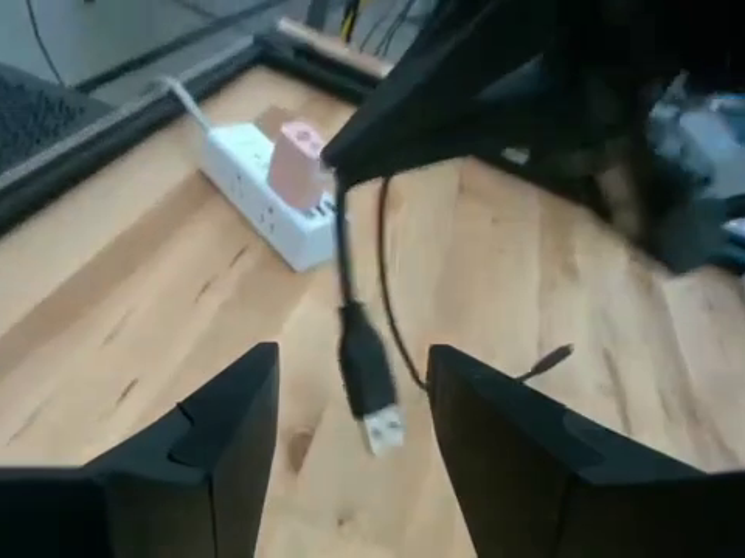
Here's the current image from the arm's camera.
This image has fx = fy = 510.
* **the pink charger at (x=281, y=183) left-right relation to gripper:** Left
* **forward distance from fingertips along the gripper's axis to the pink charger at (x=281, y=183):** 264 millimetres
